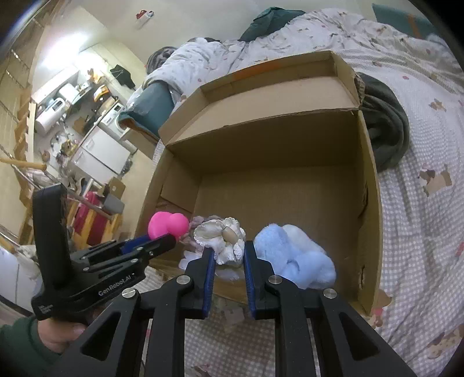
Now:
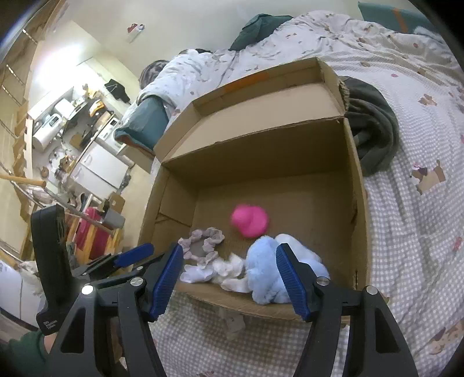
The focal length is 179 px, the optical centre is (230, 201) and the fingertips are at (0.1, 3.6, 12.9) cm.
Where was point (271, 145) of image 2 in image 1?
[280, 133]
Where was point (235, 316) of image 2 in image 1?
[234, 308]
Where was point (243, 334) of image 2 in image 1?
[241, 327]
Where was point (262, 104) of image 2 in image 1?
[272, 92]
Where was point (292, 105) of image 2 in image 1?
[304, 95]
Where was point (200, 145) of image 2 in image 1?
[207, 129]
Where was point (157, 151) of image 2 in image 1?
[161, 134]
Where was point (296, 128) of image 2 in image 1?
[308, 117]
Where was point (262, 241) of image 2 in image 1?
[270, 229]
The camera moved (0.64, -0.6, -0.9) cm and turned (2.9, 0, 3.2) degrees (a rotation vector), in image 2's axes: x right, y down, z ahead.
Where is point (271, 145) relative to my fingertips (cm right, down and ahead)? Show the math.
In image 1: (280, 133)
Lens distortion: small
Without the rotation = (280, 133) rotated by (-2.9, 0, -3.2) degrees = (276, 141)
Parallax in x = 276 − 271 = 5 px, too small to triangulate
Depth by eye ≈ 20.7 cm
Right of the camera ≈ 4.9 cm
Down from the camera ≈ -6.8 cm
Offset = (right, down, depth) − fingertips = (4.9, -6.8, 20.7) − (0.1, 3.6, 12.9) = (4.8, -10.4, 7.8) cm
If I closed now, would that point be between the fingertips? no
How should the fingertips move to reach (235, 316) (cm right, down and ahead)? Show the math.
In image 1: (234, 308)
Lens distortion: too large to triangulate
Depth by eye ≈ 20.7 cm
Right of the camera ≈ 0.7 cm
Down from the camera ≈ 15.7 cm
Offset = (right, down, depth) − fingertips = (0.7, 15.7, 20.7) − (0.1, 3.6, 12.9) = (0.6, 12.1, 7.8) cm
If I closed now, would that point be between the fingertips? no
